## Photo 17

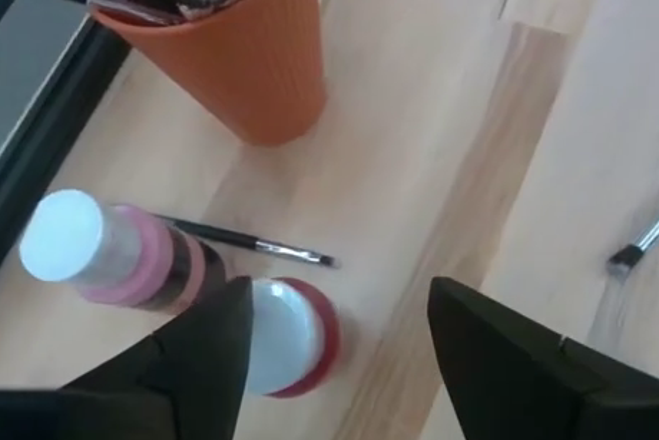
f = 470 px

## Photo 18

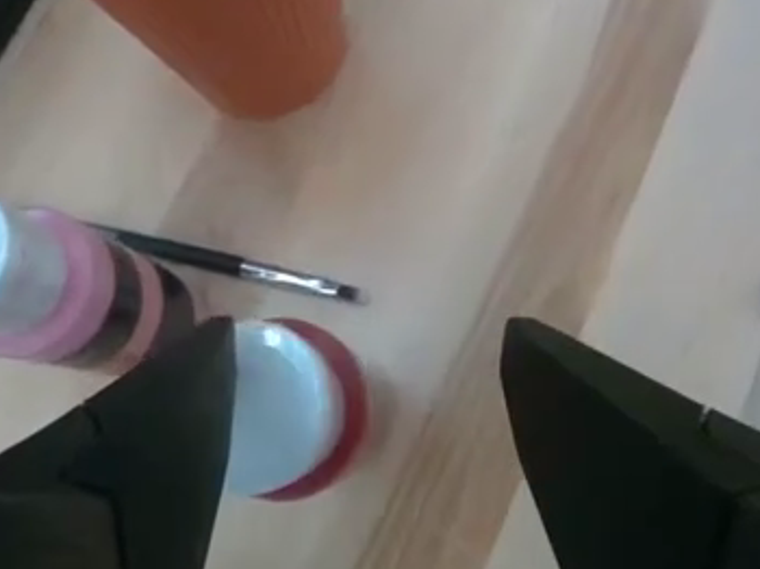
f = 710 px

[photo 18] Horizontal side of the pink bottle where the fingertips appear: right
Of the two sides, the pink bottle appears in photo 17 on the left.
